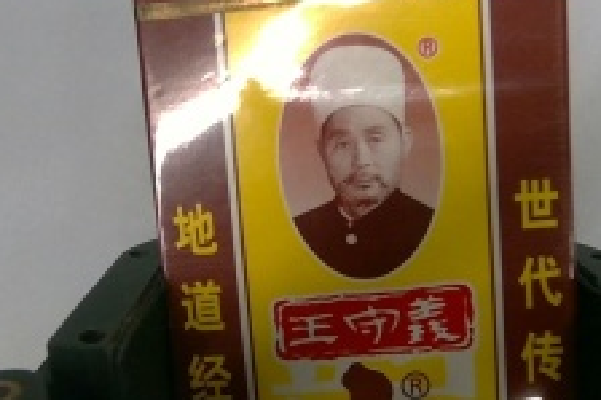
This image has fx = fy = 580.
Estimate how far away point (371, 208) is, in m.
0.076
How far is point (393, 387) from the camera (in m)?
0.080
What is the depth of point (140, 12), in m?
0.072
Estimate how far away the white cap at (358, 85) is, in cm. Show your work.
Real size ~ 1.2 cm
Opposite edges: (309, 85), (403, 85)
Size in the image = 403 - 309 = 94 px
Depth = focal length * real size / size in the image = 580 * 1.2 / 94 = 7.4 cm
